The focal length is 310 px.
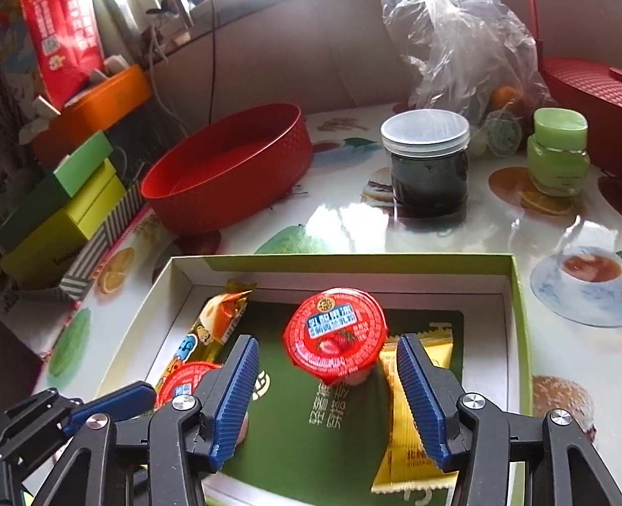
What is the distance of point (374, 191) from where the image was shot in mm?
271

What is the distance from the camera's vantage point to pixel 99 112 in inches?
15.04

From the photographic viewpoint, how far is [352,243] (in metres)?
0.234

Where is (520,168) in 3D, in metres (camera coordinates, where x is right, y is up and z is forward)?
(0.193, 0.080, 0.233)

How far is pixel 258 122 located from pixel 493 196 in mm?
327

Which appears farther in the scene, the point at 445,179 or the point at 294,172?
the point at 294,172

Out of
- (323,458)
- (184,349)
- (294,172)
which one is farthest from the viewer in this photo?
(294,172)

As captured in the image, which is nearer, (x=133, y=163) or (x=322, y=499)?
(x=322, y=499)

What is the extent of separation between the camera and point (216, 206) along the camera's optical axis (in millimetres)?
285

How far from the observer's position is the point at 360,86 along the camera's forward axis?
0.426 m

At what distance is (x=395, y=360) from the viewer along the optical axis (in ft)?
0.470

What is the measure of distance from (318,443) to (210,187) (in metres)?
0.226

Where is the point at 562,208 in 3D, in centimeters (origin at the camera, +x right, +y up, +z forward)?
(20.0, 3.8, 18.7)

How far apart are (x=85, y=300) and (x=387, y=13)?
1.607 ft

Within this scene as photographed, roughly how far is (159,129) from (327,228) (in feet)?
1.600

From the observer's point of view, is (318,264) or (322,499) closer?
(322,499)

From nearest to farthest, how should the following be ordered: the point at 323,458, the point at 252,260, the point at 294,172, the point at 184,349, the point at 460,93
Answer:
the point at 323,458 → the point at 184,349 → the point at 252,260 → the point at 460,93 → the point at 294,172

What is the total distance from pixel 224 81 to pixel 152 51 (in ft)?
0.610

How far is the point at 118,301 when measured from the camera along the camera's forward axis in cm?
28.0

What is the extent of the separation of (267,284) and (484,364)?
0.477ft

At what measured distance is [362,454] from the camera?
127 millimetres

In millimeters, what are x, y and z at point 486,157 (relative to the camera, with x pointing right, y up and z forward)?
(169, 94, 258)

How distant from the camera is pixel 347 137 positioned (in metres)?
0.366
